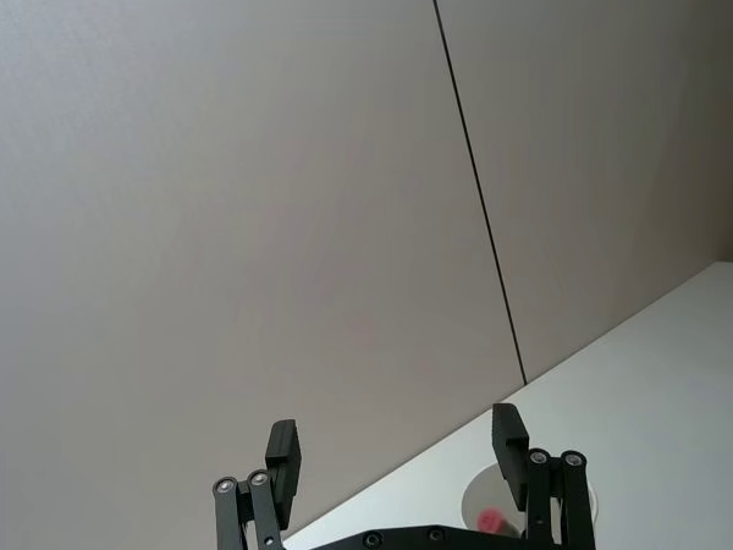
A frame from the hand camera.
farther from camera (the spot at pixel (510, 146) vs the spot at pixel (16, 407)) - the spot at pixel (510, 146)
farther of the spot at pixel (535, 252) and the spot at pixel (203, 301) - the spot at pixel (535, 252)
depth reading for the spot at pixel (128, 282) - 43.1 centimetres
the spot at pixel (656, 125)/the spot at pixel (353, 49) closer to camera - the spot at pixel (353, 49)
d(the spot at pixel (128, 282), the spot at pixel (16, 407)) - 13.7 centimetres
